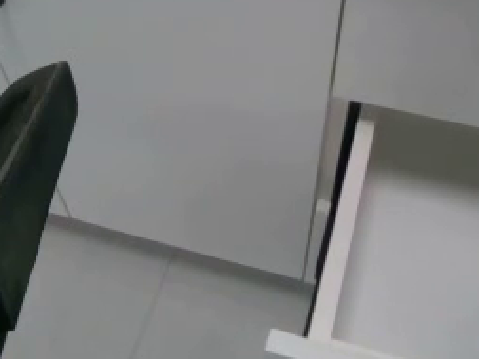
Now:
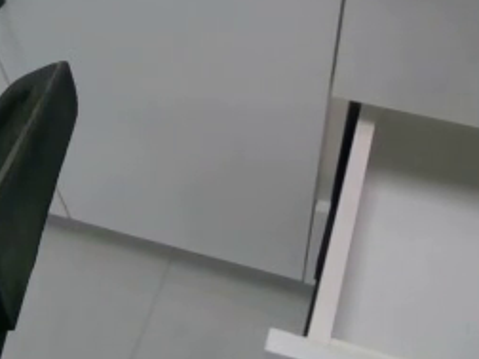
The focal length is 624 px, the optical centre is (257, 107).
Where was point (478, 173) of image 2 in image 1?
[478, 173]
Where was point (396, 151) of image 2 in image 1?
[397, 150]
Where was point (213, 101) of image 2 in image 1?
[214, 101]
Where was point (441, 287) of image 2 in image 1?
[442, 287]
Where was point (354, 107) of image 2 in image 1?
[354, 107]
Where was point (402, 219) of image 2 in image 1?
[402, 219]
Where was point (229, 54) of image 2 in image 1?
[229, 54]
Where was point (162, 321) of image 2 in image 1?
[162, 321]
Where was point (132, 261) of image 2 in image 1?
[132, 261]
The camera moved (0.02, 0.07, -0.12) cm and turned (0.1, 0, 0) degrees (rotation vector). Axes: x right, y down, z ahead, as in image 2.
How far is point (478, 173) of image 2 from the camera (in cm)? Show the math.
Match in image 1: (478, 173)
Lens distortion: small
With the camera's turn undone = (478, 173) rotated by (-0.1, 0, 0) degrees = (478, 174)
Shift in y = 174 - 173 = 1 px, too small to triangulate
Estimated depth ≈ 79.3 cm
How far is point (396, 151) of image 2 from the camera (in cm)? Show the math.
Match in image 1: (397, 150)
Lens distortion: small
With the camera's turn undone = (397, 150) rotated by (-0.1, 0, 0) degrees = (397, 151)
Shift in x = 397 - 396 = 1 px, too small to triangulate
Estimated depth ≈ 81.3 cm
